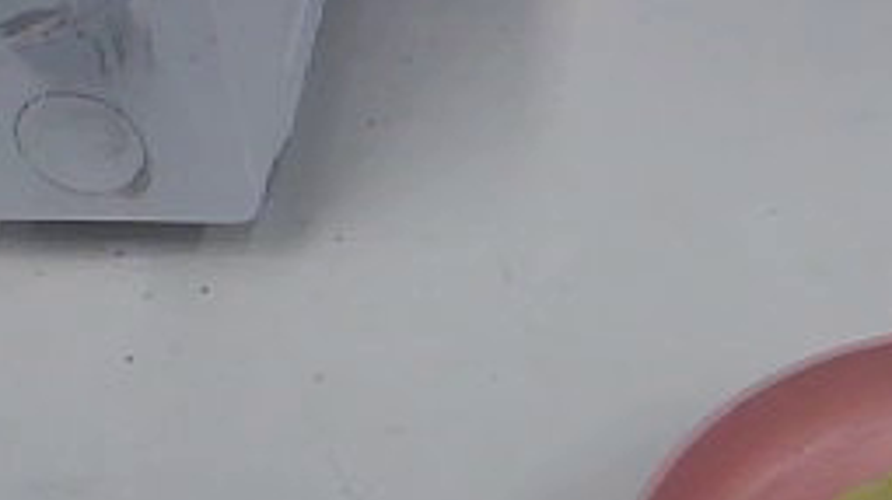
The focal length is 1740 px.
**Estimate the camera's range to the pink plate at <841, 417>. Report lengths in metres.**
0.465 metres

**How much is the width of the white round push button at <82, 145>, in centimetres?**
3.6 centimetres

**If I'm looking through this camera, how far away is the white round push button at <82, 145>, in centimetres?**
50.0 centimetres

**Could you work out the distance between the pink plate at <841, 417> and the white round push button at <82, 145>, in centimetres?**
23.0 centimetres

